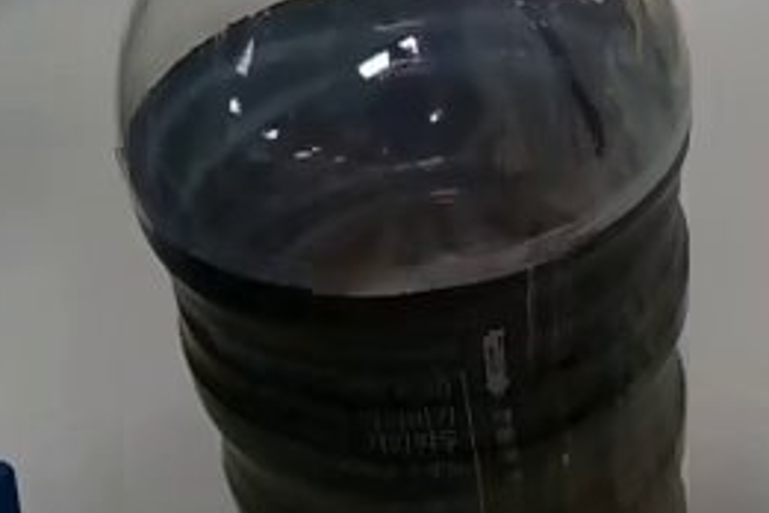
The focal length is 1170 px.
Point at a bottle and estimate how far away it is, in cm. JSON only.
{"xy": [408, 142], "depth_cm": 11.4}
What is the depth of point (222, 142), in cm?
11.7
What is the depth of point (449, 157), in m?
0.114
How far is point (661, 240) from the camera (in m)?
0.132
